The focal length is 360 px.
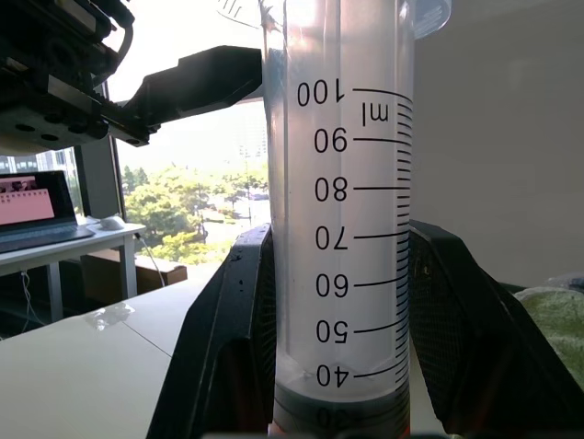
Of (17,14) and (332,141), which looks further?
(17,14)

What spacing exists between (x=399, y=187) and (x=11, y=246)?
3.415 feet

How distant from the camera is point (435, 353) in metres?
0.071

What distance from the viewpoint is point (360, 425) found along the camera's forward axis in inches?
3.07

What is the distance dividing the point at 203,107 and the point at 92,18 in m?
0.052

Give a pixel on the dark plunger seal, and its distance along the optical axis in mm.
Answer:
(340, 402), 78 mm

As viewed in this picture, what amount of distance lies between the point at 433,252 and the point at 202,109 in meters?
0.115

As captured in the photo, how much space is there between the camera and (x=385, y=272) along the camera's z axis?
7.6 cm

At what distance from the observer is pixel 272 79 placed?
0.250 ft

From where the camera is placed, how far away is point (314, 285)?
7.6 centimetres

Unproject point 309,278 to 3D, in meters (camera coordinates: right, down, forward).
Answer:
(0.004, 0.012, 0.076)

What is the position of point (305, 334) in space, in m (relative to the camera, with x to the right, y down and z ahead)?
(0.003, 0.025, 0.078)

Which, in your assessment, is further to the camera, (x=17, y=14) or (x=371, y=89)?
(x=17, y=14)

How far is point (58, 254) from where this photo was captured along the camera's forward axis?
85.8 centimetres

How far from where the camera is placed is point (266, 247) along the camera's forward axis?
3.15 inches

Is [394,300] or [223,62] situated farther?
[223,62]

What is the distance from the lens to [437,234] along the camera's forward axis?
78mm
